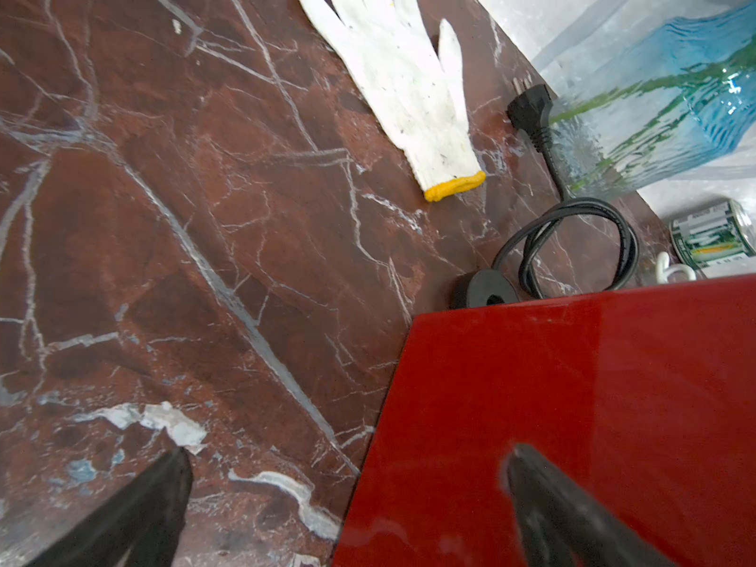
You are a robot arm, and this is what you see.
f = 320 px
distance, fingertips to the red machine @ (x=648, y=384): 10.9 cm
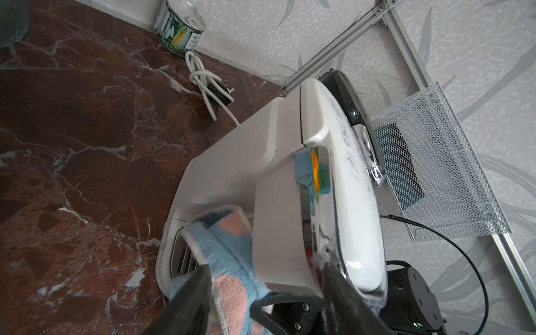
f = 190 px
distance, fingertips to the can @ (x=179, y=24): 39.9 cm
